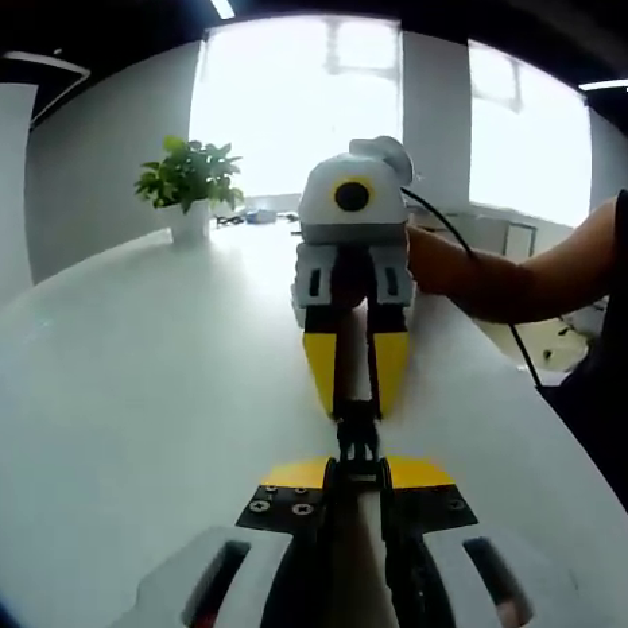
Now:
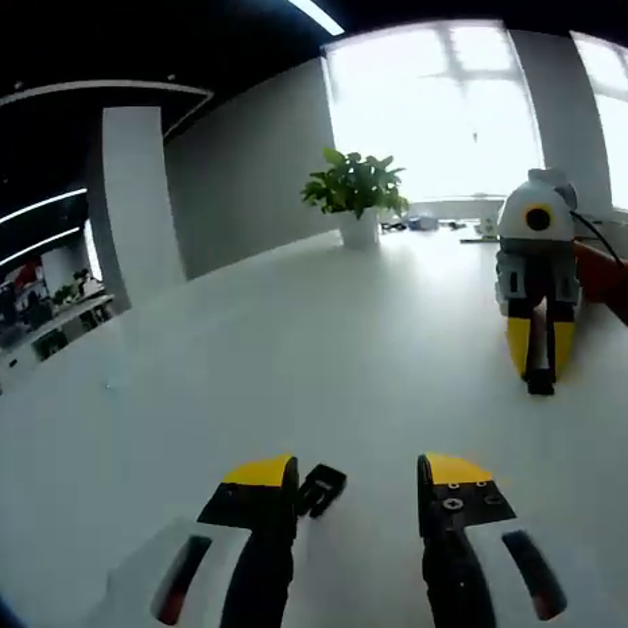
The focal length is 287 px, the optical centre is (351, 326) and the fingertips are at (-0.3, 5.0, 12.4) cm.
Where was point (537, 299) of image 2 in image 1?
[353, 301]
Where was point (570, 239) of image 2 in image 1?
[402, 222]
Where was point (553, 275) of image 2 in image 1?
[374, 270]
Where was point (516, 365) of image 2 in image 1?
[322, 399]
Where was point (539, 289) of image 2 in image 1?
[352, 290]
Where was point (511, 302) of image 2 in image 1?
[309, 311]
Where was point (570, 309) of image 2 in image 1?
[399, 313]
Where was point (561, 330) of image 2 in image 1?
[385, 345]
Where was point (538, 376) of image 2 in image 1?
[355, 411]
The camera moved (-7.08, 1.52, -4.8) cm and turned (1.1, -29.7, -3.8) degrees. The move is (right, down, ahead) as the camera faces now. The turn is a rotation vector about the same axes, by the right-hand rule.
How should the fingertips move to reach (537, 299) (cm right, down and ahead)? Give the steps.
Match in image 1: (353, 301)
Lens distortion: too large to triangulate
Depth ~ 23.9 cm
Right of the camera ~ 18.3 cm
Down from the camera ~ -2.6 cm
From the fingertips = (right, down, depth) - fingertips = (18.3, -2.6, 23.9) - (-0.3, 5.0, 12.4) = (18.6, -7.6, 11.5) cm
Between the fingers? no
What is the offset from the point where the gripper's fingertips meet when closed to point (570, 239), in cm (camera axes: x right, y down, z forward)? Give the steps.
Match in image 1: (402, 222)
Lens distortion: too large to triangulate
Depth ~ 19.9 cm
Right of the camera ~ 20.4 cm
Down from the camera ~ -8.1 cm
From the fingertips = (right, down, depth) - fingertips = (20.4, -8.1, 19.9) - (-0.3, 5.0, 12.4) = (20.7, -13.1, 7.5) cm
Between the fingers? no
